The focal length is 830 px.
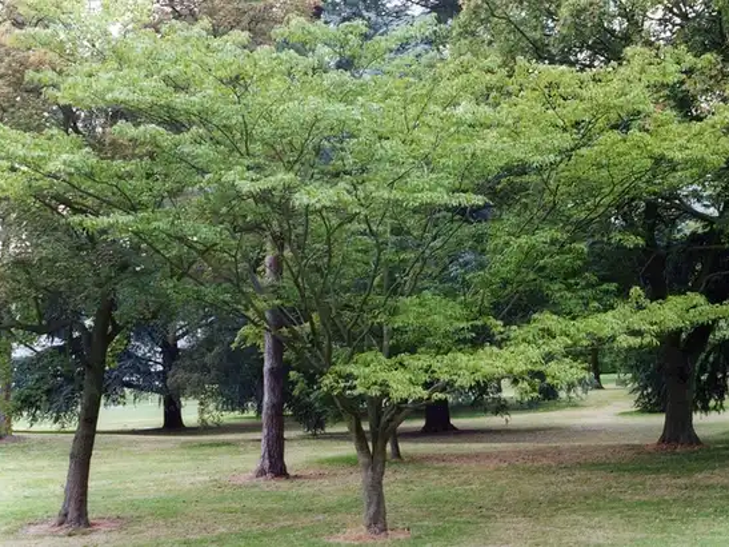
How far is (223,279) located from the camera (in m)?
12.2

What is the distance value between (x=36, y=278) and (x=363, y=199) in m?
5.69

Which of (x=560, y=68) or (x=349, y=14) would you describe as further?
(x=349, y=14)

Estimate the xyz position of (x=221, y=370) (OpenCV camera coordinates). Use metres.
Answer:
(-4.94, 3.35, 28.83)

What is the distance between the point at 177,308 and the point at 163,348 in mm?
22866

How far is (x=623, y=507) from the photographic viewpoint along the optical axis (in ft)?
39.4

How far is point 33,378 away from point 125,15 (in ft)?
52.3

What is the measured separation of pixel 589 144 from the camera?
1050 cm

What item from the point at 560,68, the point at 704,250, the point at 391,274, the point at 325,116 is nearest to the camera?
the point at 325,116

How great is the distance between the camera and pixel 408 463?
19.3m

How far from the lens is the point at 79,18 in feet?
36.4

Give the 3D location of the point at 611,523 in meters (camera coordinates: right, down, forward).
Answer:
(3.21, 3.26, 10.80)

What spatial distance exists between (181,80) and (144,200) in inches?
63.7

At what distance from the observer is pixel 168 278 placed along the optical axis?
11.8 meters

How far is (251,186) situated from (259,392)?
24.1 meters

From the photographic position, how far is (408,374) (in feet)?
30.3

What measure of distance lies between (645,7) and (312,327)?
29.3ft

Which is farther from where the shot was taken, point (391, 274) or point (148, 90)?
point (391, 274)

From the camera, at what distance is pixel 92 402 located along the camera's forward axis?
1239cm

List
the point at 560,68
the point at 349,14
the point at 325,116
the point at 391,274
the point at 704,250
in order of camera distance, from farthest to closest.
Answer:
the point at 349,14, the point at 704,250, the point at 391,274, the point at 560,68, the point at 325,116

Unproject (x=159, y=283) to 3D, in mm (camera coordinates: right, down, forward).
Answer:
(-2809, 137, 11405)

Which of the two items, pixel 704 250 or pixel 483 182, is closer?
pixel 483 182

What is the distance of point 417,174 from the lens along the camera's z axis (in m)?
9.23
